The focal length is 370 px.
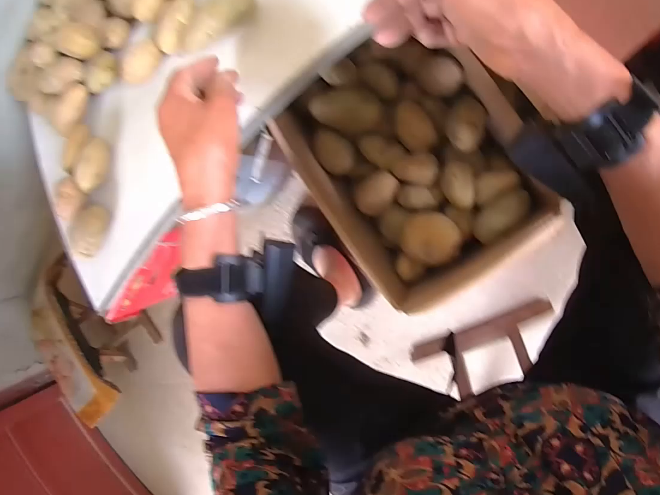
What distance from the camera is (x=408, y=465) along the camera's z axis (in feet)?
0.797

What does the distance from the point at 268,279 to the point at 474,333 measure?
542mm

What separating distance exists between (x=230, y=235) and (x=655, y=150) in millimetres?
293

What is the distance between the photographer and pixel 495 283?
26.26 inches

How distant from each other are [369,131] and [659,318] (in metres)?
0.447

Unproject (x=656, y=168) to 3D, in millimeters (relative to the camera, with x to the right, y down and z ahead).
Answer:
(183, -44, 145)

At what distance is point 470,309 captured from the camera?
69.1 cm

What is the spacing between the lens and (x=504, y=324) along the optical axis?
0.678 m

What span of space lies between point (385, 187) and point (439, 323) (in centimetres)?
33.0

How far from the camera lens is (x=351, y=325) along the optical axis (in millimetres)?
775

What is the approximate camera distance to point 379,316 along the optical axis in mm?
754

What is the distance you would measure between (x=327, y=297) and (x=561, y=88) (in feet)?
1.504

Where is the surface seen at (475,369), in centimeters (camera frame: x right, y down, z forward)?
(29.0, 25.7, 68.8)

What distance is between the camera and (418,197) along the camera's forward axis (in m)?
0.526

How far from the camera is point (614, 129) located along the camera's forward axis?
0.489 ft

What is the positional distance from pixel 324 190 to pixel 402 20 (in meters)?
0.324

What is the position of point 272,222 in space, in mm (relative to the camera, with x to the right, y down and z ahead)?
(-123, -53, 784)

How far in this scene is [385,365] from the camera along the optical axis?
77.2 cm
